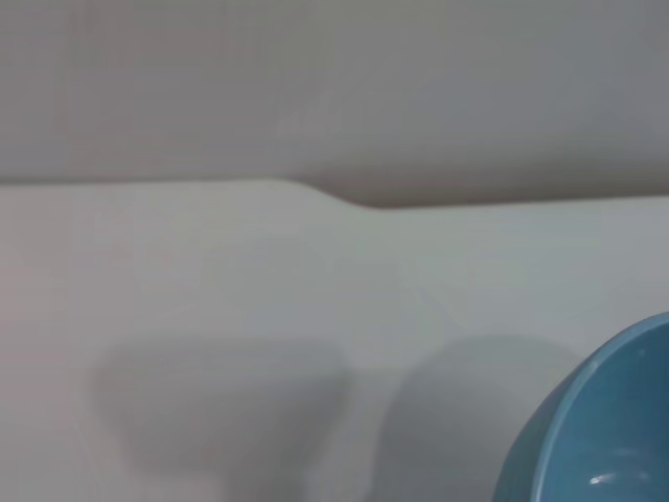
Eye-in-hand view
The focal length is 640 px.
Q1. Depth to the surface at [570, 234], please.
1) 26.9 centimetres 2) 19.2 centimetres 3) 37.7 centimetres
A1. 3

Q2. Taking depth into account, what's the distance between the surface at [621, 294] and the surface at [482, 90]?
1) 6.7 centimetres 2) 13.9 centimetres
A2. 2

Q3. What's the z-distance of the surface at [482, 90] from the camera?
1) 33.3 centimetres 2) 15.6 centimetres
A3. 1

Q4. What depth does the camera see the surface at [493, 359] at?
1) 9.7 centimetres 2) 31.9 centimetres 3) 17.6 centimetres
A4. 2

